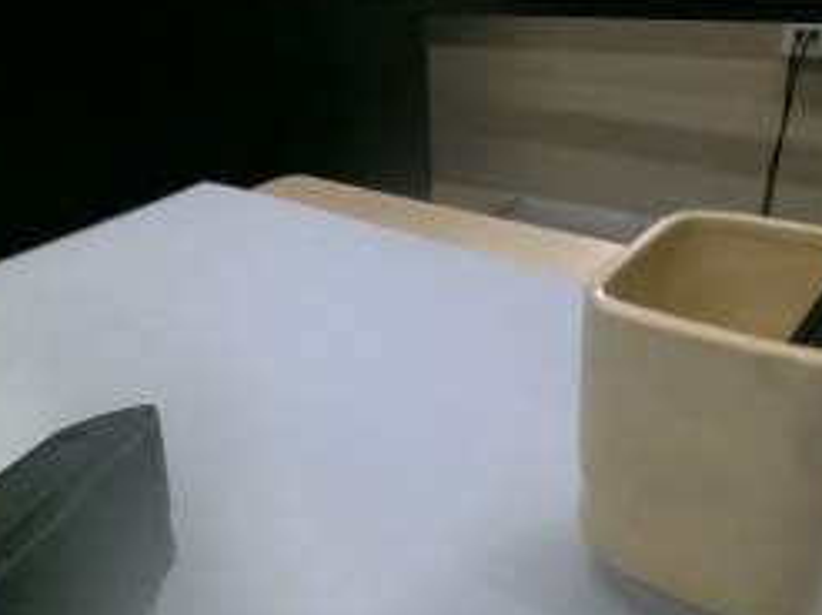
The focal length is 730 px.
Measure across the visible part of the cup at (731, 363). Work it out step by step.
True span: about 12.8 cm
Opposite edges: (663, 589), (775, 221)
Apparent span = sqrt((775 - 663)^2 + (589 - 221)^2) = 385 px
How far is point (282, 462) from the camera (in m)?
0.335
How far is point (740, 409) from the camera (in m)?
0.190
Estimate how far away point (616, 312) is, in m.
0.202
